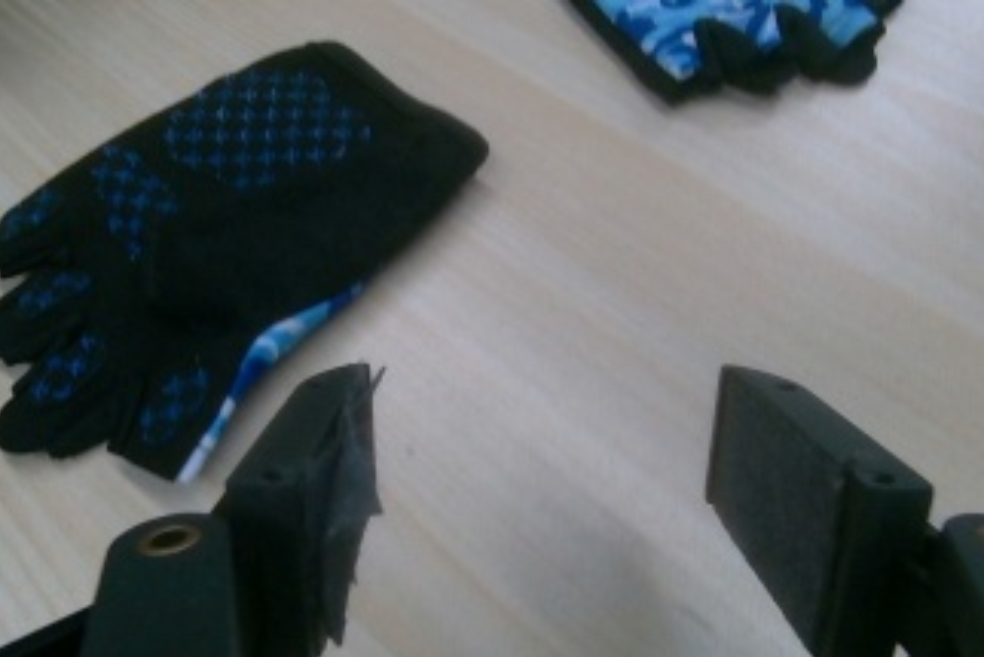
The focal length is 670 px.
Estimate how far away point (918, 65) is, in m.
0.196
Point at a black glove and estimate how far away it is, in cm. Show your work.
Pixel: (203, 230)
Edges: (2, 448), (364, 63)
Size in the image = sqrt((364 - 2)^2 + (448 - 63)^2) = 528 px
Actual size ≈ 13.3 cm
Depth = focal length * actual size / size in the image = 670 * 13.3 / 528 = 16.9 cm
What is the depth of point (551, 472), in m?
0.145
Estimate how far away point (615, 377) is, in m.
0.154
